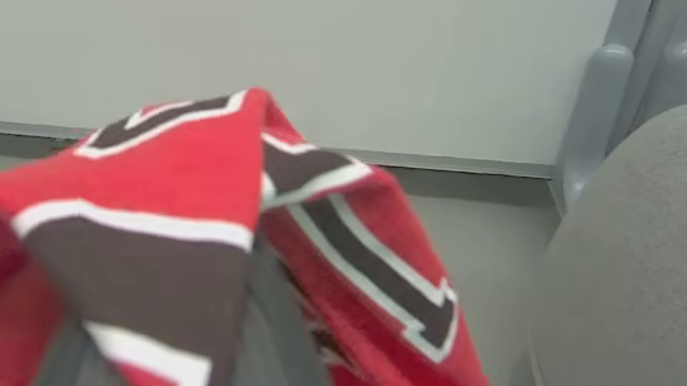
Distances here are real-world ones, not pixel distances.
distance the spot at (508, 237) to the spot at (579, 57): 22.7 cm
estimated 3D distance, the spot at (197, 126) to the spot at (83, 85): 71.8 cm
range to the spot at (579, 57): 71.5 cm
estimated depth of the spot at (83, 85): 73.8 cm
measured depth of the spot at (448, 0): 67.0 cm
depth at the spot at (144, 90): 74.0 cm
the spot at (197, 126) distance to camera: 9.7 cm
